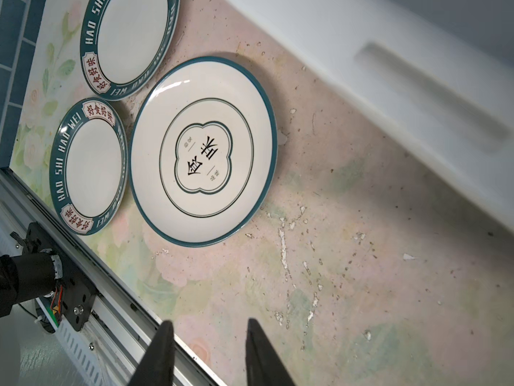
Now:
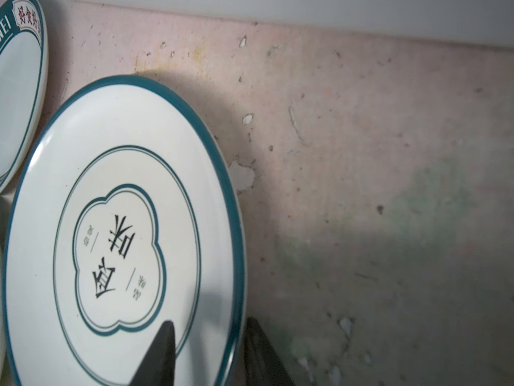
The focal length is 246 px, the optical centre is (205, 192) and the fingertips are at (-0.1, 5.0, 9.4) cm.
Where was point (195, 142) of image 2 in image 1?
[264, 114]
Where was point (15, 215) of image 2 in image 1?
[141, 116]
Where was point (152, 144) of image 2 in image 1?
[239, 105]
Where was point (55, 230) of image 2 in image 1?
[164, 132]
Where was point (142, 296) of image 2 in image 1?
[215, 179]
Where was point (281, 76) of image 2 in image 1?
[316, 96]
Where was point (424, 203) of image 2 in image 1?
[348, 172]
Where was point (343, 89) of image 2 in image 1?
[339, 115]
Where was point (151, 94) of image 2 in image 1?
[248, 80]
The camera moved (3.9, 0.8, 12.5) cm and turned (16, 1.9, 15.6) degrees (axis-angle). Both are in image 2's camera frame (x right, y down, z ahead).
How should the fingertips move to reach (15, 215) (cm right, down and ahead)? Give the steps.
Match in image 1: (141, 116)
Lens distortion: small
Corrected for the turn = (141, 116) rotated by (-16, -1.9, -15.6) degrees = (126, 206)
Shift in x = 126 - 15 = 111 px
Pixels from centre = 126 - 205 = -79 px
Depth = (focal length * move right - pixels from centre * move ahead) / shift = (246 * 3.9 - (-79) * 12.5) / 111 = (959.4 - (-987.5)) / 111 = 1946.9 / 111 = 17.5 cm
Right of the camera ~ -13.6 cm
Down from the camera ~ 1.5 cm
Offset = (right, down, depth) - fingertips = (-13.6, 1.5, 17.5) - (-0.1, 5.0, 9.4) = (-13.5, -3.5, 8.1) cm
Between the fingers? no
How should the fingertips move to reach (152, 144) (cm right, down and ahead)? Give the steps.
Match in image 1: (239, 105)
Lens distortion: small
Corrected for the turn = (239, 105) rotated by (-16, -1.9, -15.6) degrees = (215, 172)
Shift in x = 215 - 152 = 63 px
Pixels from centre = 215 - 205 = 10 px
Depth = (focal length * move right - pixels from centre * move ahead) / shift = (246 * 3.9 - 10 * 12.5) / 63 = (959.4 - 125) / 63 = 834.4 / 63 = 13.2 cm
Right of the camera ~ -2.9 cm
Down from the camera ~ -2.4 cm
Offset = (right, down, depth) - fingertips = (-2.9, -2.4, 13.2) - (-0.1, 5.0, 9.4) = (-2.8, -7.4, 3.8) cm
Between the fingers? no
